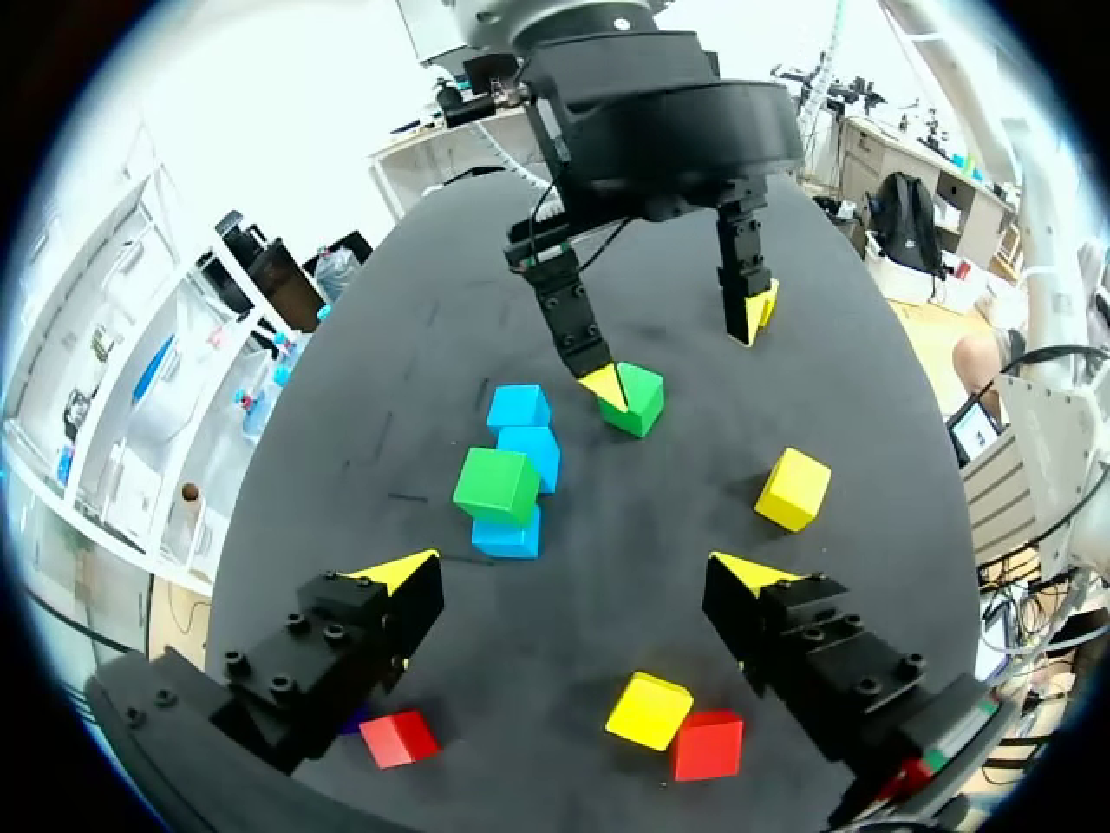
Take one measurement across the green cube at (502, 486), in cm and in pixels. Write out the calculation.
Physical span: about 3.9 cm
Endpoints: (457, 480), (536, 492)
Span in the image = sqrt((536 - 457)^2 + (492 - 480)^2) = 80 px
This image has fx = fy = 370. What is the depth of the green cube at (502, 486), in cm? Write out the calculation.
Depth = focal length * physical span / span in the image = 370 * 3.9 / 80 = 18.0 cm
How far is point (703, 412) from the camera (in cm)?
23.0
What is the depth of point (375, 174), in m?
2.00
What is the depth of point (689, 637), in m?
0.16
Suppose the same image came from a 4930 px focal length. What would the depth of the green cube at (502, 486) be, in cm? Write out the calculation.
Depth = focal length * physical span / span in the image = 4930 * 3.9 / 80 = 240.3 cm
